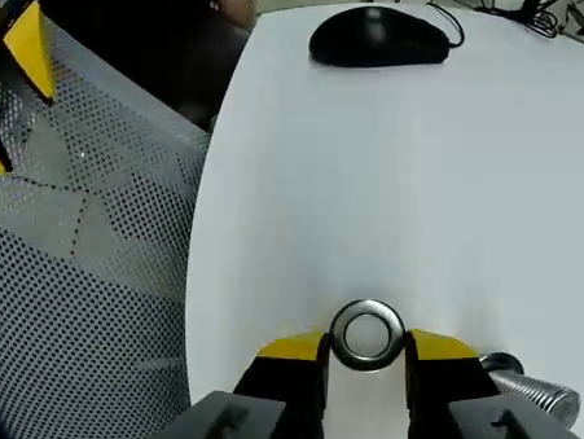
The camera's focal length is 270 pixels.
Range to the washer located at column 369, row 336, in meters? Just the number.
0.119
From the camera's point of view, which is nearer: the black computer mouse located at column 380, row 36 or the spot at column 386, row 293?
spot at column 386, row 293
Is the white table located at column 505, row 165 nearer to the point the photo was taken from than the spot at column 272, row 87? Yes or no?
Yes
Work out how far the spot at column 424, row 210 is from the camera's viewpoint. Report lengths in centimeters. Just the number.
13.4
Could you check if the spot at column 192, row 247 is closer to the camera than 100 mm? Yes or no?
No
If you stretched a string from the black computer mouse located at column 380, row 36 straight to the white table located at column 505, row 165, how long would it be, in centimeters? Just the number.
12.8
